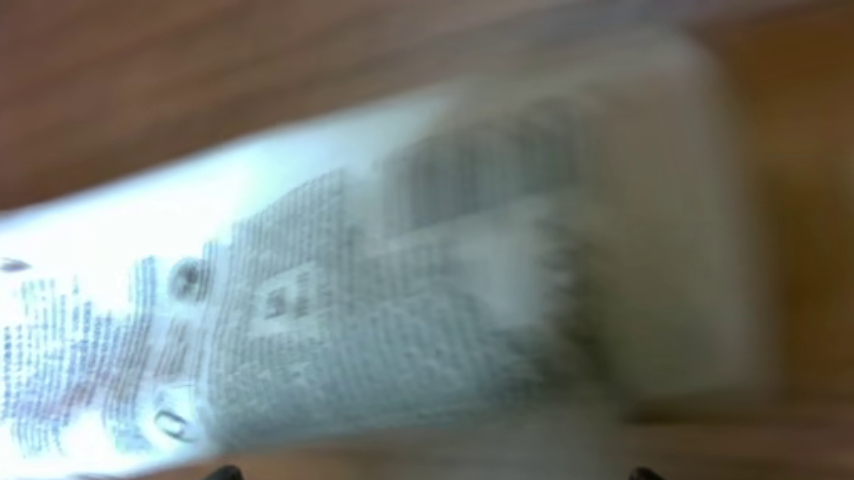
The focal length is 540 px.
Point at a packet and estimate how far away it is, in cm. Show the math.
Pixel: (438, 253)
Edges: (302, 125), (354, 430)
Apparent span = √((354 - 302)² + (430 - 125)²) = 309 px
Actual span ≈ 6.8 cm
Distance = focal length × actual span / apparent span = 540 × 6.8 / 309 = 11.9 cm
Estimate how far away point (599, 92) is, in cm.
9.7
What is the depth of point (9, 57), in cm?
12.2
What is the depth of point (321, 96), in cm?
10.8
